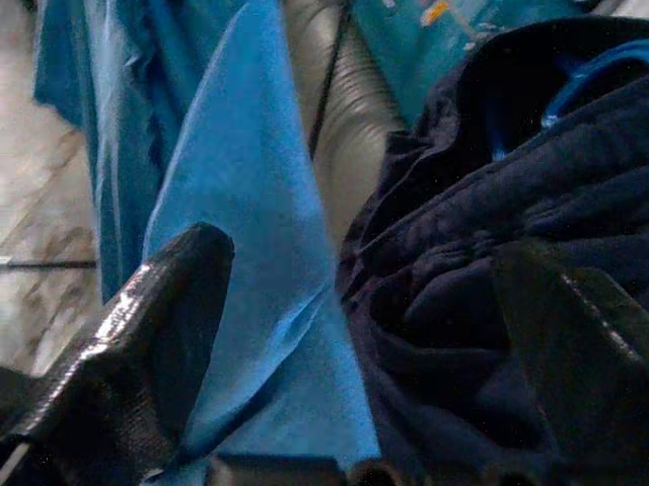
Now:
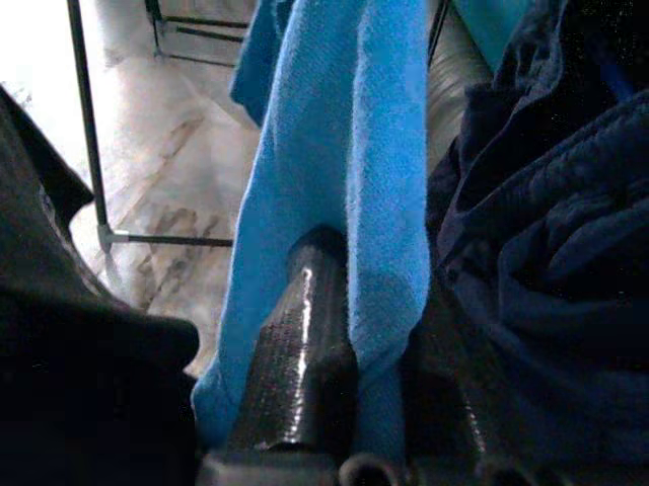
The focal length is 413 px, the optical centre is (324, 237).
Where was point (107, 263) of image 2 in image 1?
out of view
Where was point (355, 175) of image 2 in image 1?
moved
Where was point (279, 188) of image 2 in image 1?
moved
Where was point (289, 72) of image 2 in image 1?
moved
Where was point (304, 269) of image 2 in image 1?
moved
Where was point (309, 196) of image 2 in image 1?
moved
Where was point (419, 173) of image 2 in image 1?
moved
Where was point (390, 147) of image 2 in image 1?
moved
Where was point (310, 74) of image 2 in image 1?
moved
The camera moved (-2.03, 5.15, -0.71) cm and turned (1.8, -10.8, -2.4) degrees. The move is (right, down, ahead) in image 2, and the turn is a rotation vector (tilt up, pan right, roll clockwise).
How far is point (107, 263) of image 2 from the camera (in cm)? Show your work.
Match in image 1: out of view, so can't triangulate
Depth ≈ 78.8 cm
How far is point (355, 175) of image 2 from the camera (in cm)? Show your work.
Match in image 1: it moved, so can't triangulate
Depth ≈ 6.2 cm
